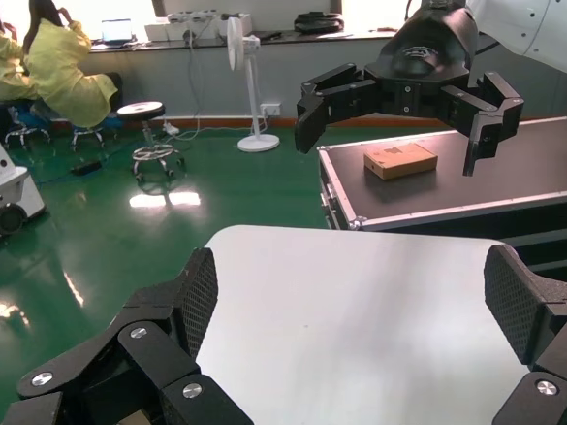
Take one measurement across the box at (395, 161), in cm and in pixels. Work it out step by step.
True span ≈ 27.1 cm
Endpoints: (367, 168), (431, 153)
Span in pixels = √((431 - 367)² + (168 - 153)²) = 66 px
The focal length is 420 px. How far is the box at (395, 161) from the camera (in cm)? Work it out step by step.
Depth = focal length × true span / span in pixels = 420 × 27.1 / 66 = 172.5 cm
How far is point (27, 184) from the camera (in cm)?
245.1
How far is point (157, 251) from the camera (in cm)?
221.2
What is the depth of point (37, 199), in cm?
253.0
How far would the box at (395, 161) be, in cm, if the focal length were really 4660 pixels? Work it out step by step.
Depth = focal length × true span / span in pixels = 4660 × 27.1 / 66 = 1913.4 cm
